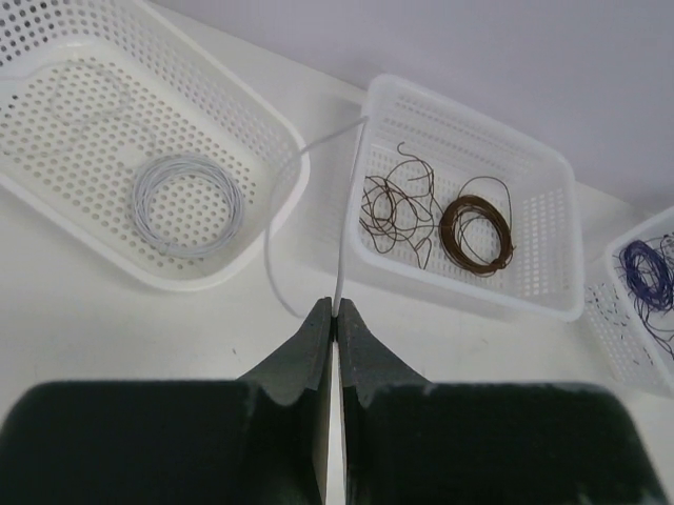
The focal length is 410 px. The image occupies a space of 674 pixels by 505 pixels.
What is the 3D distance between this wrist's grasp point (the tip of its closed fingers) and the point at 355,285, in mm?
390

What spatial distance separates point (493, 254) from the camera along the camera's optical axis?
63.6 centimetres

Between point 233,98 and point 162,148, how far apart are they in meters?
0.104

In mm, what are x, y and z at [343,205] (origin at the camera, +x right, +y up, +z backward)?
(6, 73, -568)

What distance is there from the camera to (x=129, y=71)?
0.502 metres

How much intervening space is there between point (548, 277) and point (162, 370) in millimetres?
519

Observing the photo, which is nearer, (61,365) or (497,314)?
(61,365)

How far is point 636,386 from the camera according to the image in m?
0.628

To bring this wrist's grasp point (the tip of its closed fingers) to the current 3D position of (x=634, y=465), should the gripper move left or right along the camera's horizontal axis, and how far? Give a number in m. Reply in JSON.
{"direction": "right", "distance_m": 0.023}

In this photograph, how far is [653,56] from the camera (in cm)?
52.9

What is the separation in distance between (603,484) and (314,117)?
24.03 inches

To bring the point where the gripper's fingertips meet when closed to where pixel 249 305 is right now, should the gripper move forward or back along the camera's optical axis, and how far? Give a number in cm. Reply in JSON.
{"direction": "forward", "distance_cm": 32.8}

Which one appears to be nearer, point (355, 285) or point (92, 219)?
point (92, 219)

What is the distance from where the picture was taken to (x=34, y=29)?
446 millimetres

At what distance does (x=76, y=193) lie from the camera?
0.440 m

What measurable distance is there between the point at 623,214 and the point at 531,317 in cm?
36.5

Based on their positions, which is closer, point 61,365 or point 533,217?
point 61,365

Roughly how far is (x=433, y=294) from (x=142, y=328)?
371 millimetres

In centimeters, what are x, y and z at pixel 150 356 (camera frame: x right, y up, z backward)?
(-19.5, -10.0, -42.4)

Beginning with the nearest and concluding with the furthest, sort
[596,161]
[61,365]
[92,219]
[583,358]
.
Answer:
[61,365], [92,219], [583,358], [596,161]

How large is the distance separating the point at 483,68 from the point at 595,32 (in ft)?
0.446

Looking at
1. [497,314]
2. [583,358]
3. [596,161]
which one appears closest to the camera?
[497,314]

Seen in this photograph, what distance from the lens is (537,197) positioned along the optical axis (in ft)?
2.118

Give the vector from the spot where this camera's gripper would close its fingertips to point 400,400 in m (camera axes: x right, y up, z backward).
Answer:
(0.007, 0.006, 0.117)

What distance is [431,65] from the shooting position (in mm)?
589

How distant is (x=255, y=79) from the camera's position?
57.7 cm

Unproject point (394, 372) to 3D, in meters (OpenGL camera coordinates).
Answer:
(0.011, -0.022, -0.081)
